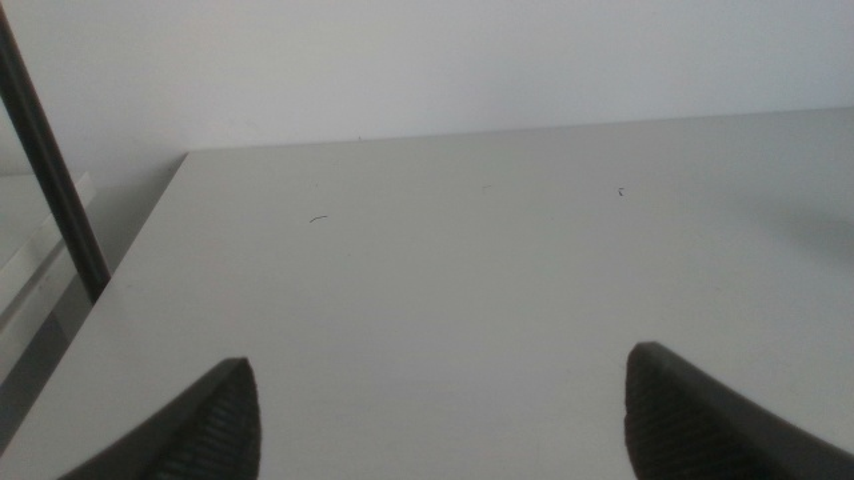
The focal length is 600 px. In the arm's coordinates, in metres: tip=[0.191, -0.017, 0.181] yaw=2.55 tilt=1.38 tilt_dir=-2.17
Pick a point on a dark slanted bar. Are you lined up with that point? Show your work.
Dark slanted bar: pixel (50, 152)
Where the gripper would land if lowered straight down: below the picture
Offset right in the picture: about -0.250 m
Offset up in the picture: about 0.285 m
Picture right, in the arm's axes = (cos(yaw), sin(yaw)) = (cos(2.55), sin(2.55)) = (-0.830, 0.558)
Picture up, in the arm's axes = (-sin(yaw), cos(yaw)) = (-0.558, -0.830)
Move = offset right * picture right + offset up * picture up = -0.250 * (-0.830, 0.558) + 0.285 * (-0.558, -0.830) = (0.048, -0.376) m
New position = tip + move = (0.191, -0.017) + (0.048, -0.376) = (0.239, -0.393) m
Distance to move = sqrt(0.048^2 + (-0.376)^2) = 0.379 m
Lined up (within 0.02 m)? 0.379 >= 0.02, so no
